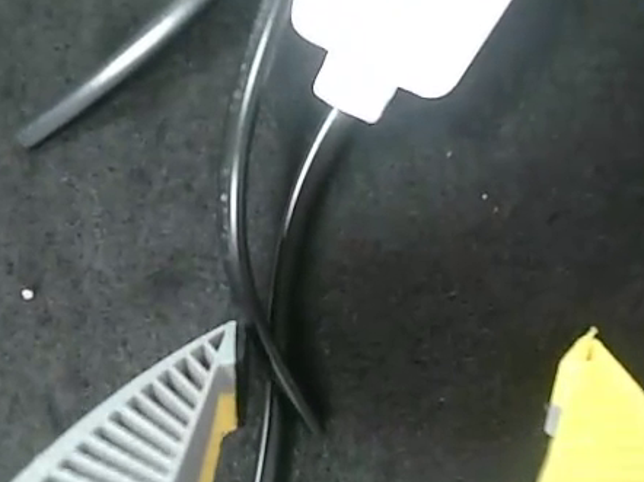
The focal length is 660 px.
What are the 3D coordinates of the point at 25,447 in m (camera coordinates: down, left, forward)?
(0.043, 0.062, 0.136)

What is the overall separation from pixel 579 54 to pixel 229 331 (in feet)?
0.25

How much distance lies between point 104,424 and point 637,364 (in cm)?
9.0

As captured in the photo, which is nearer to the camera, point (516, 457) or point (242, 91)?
point (242, 91)

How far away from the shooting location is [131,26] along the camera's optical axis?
0.397 ft

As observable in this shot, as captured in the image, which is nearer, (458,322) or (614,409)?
(614,409)

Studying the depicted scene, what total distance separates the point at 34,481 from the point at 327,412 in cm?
5.8

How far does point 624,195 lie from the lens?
11.7 centimetres

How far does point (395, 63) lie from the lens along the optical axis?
0.10 meters

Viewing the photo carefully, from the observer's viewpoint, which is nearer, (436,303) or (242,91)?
(242,91)

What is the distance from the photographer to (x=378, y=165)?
120mm

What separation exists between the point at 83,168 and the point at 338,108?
5.2 cm

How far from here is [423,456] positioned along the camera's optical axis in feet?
0.41

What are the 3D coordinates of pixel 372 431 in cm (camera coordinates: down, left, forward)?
(3.6, -0.9, 12.7)

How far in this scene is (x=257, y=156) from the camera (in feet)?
0.40

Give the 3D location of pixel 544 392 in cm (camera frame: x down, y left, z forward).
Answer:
(2.7, -4.0, 12.3)

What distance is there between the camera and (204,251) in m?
0.12

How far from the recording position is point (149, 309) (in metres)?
0.13

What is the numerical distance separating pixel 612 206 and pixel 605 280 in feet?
0.04

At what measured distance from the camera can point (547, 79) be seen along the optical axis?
0.379 feet

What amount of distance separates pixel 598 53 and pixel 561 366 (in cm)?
5.3
